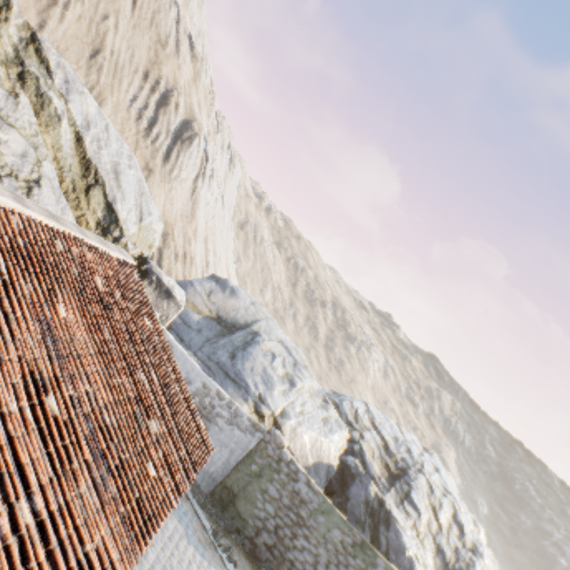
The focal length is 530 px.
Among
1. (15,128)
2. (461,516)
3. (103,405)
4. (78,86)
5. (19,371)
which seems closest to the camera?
(19,371)

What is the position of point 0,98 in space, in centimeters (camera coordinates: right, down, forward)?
(-795, -519, 1324)

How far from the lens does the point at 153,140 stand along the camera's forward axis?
136ft

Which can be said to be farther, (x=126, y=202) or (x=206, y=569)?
(x=126, y=202)

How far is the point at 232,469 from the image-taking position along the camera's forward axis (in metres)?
18.3

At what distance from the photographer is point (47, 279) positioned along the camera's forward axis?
6.22 m

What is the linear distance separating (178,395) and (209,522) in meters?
8.69

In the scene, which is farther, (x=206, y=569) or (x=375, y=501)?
(x=375, y=501)

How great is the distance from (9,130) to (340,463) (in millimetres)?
18481

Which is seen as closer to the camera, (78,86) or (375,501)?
(78,86)

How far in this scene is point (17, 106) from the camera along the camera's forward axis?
45.4ft

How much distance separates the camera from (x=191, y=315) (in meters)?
21.6

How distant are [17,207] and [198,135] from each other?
42116mm

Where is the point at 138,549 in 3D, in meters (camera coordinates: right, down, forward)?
(-1.56, 2.69, 5.67)

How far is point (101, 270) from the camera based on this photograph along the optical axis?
8.71 metres

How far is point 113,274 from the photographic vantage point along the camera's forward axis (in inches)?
371

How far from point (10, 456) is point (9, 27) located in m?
15.8

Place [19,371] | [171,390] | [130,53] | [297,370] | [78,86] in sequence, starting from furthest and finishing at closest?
[130,53], [297,370], [78,86], [171,390], [19,371]

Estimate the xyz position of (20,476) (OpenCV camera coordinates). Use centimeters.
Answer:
(-212, 151, 415)

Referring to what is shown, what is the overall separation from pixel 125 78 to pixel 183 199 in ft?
36.4

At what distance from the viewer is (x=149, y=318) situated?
10643 millimetres

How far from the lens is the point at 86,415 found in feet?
19.0

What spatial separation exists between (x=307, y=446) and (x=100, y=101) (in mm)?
28584
